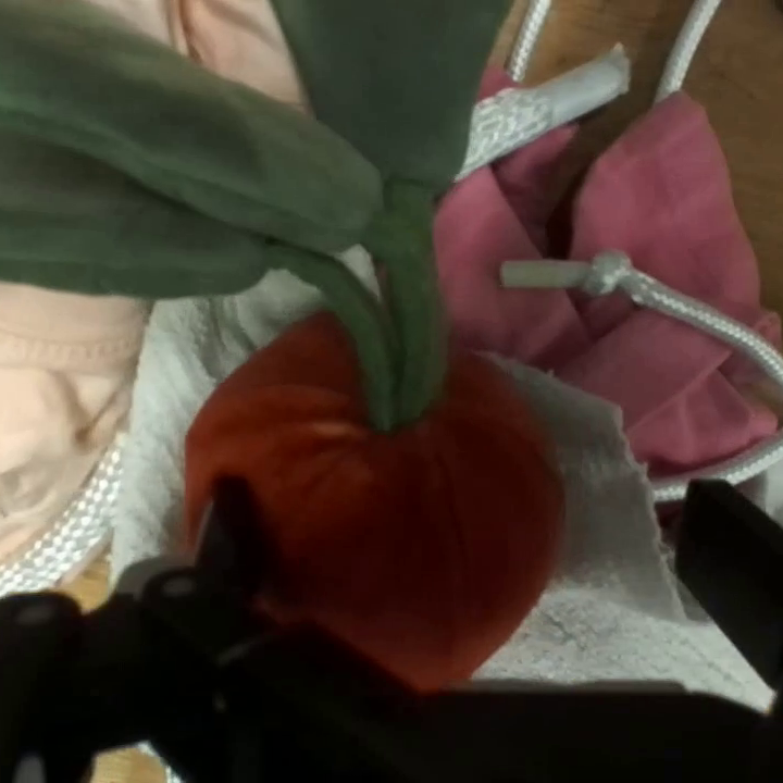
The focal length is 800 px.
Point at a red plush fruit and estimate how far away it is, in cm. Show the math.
Location: (410, 512)
Edge pixels: (206, 403), (550, 571)
Size in pixels = √((550 - 206)² + (571 - 403)²) = 383 px
True size ≈ 7.5 cm
Depth = focal length · true size / size in pixels = 800 · 7.5 / 383 = 15.7 cm
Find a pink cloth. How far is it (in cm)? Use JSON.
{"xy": [651, 210], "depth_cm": 20.7}
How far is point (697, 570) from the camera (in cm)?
15.4
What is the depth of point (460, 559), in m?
0.14
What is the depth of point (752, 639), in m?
0.14
